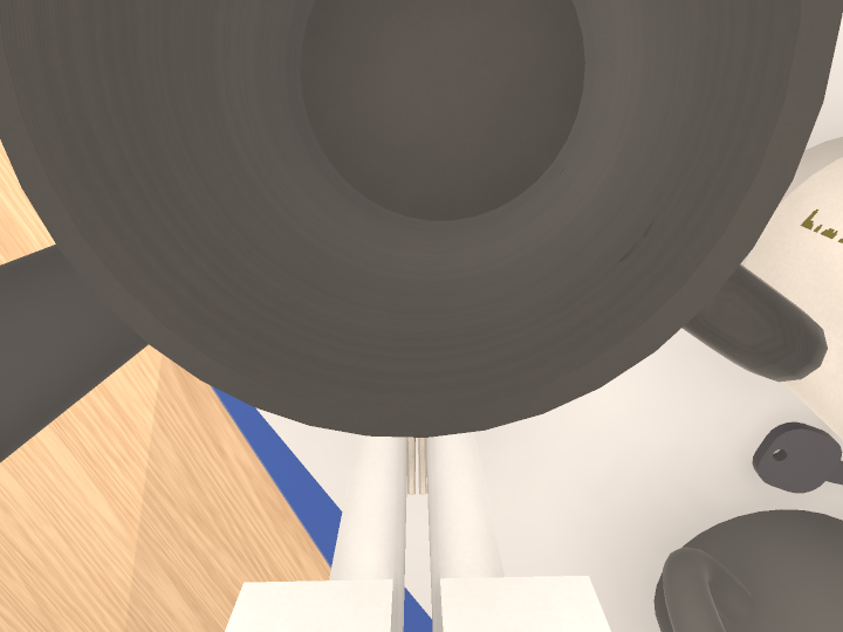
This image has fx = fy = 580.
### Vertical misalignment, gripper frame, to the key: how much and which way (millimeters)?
down by 12 mm

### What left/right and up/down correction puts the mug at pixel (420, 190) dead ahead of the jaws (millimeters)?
right by 1 mm, up by 62 mm

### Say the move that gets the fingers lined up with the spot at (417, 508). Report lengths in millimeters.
right by 0 mm, down by 39 mm

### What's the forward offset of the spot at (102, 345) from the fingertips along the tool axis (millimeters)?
around 171 mm

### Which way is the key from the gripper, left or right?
right

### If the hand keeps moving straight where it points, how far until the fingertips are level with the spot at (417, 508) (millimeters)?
around 7 mm

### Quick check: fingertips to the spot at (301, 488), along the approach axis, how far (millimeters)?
around 11 mm

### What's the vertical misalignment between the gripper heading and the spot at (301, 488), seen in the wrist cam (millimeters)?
down by 34 mm

